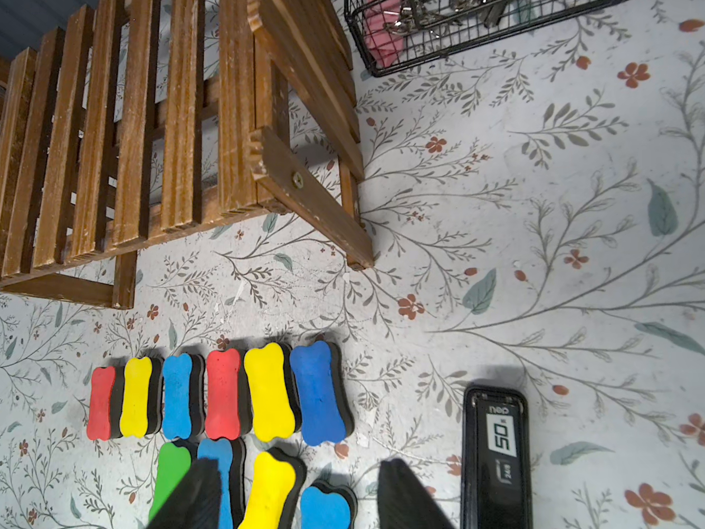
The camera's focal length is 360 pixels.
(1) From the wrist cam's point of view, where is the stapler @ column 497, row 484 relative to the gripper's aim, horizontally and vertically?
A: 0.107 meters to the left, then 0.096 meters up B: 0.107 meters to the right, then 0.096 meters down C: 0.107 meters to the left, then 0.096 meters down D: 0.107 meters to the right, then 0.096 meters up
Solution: B
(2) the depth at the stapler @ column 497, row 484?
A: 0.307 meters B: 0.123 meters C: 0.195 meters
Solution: C
